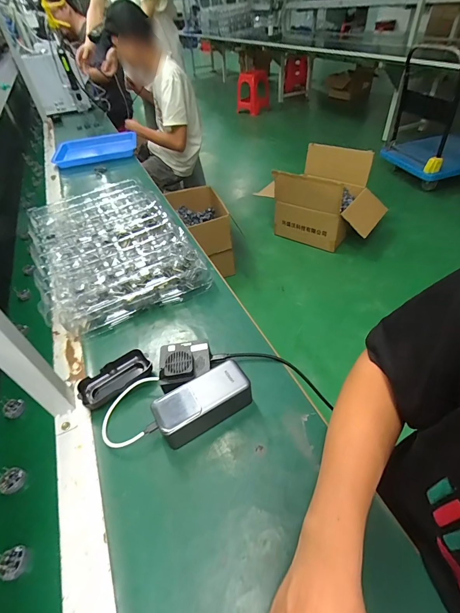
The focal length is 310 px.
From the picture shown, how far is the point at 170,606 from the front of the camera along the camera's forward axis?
300 millimetres

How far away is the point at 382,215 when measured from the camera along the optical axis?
1.846 m

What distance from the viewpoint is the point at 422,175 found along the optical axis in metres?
2.116

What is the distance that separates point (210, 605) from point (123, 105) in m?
2.088

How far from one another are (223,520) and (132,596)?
0.363 feet

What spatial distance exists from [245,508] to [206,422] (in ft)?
0.367

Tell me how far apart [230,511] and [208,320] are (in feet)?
0.970

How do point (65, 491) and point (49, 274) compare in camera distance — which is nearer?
point (65, 491)

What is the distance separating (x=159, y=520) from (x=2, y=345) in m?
0.268

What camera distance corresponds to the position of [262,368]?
47.9cm

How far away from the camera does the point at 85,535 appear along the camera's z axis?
348 mm

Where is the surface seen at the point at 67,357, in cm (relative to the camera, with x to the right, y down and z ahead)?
(-28.2, 8.8, 53.1)

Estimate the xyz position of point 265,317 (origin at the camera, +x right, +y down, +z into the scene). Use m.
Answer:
(0.185, 0.058, 1.586)

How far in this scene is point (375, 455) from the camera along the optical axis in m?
0.298

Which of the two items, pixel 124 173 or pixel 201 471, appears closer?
pixel 201 471

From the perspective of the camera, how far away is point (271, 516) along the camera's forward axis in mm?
344

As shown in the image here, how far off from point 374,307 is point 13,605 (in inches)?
63.04

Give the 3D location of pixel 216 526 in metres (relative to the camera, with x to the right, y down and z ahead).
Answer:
(-0.016, 0.249, 0.345)

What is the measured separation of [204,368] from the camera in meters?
0.451

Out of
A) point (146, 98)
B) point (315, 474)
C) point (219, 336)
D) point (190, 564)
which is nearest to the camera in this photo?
point (190, 564)

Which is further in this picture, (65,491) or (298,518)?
(65,491)

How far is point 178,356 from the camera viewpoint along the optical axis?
45.6cm

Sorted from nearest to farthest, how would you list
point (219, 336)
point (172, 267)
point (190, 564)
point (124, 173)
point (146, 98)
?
point (190, 564)
point (219, 336)
point (172, 267)
point (124, 173)
point (146, 98)
